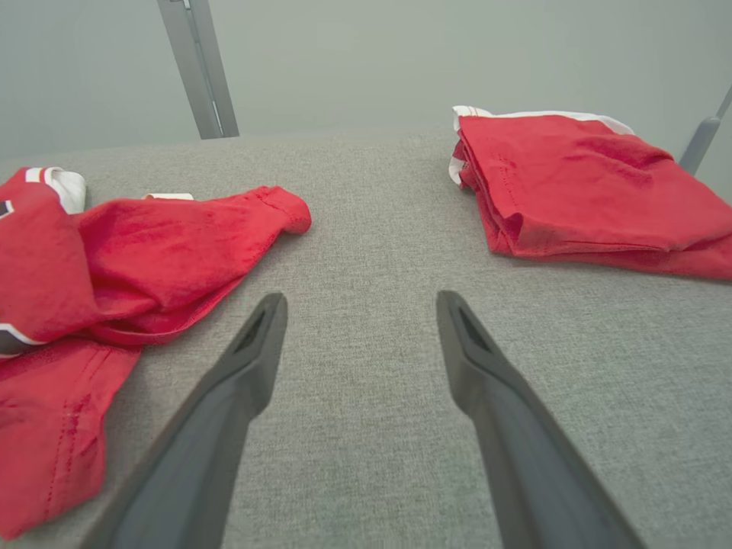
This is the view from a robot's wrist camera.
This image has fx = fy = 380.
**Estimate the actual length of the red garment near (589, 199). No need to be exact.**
The estimate for the length of the red garment near (589, 199) is 172 millimetres.

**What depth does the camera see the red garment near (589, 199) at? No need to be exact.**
The camera depth at the red garment near (589, 199) is 232 millimetres.

